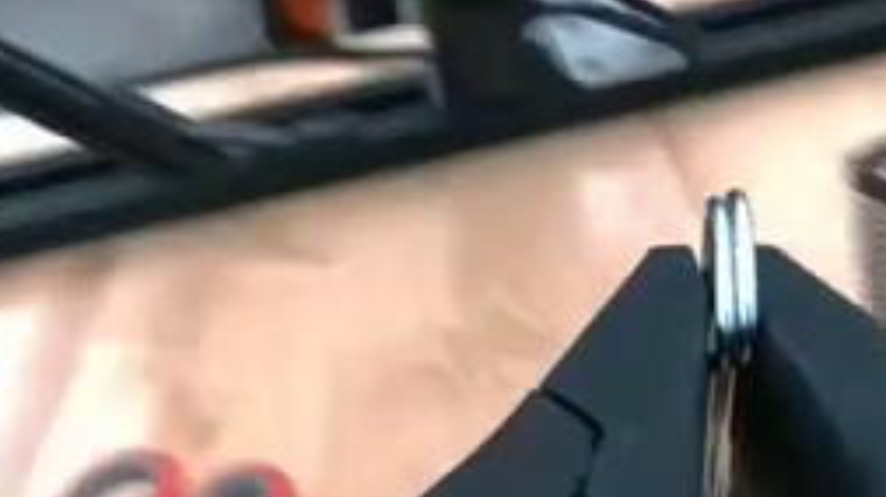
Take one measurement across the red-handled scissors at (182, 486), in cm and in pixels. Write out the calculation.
Physical size ~ 6.5 cm
Opposite edges: (71, 486), (292, 486)
Size in the image = 292 - 71 = 221 px
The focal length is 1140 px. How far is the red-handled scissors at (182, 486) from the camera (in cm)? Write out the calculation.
Distance = focal length * physical size / size in the image = 1140 * 6.5 / 221 = 33.5 cm
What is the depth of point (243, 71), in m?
0.638
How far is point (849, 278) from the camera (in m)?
0.377
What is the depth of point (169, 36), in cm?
270.1
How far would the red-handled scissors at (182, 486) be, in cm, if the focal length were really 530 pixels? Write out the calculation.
Distance = focal length * physical size / size in the image = 530 * 6.5 / 221 = 15.6 cm
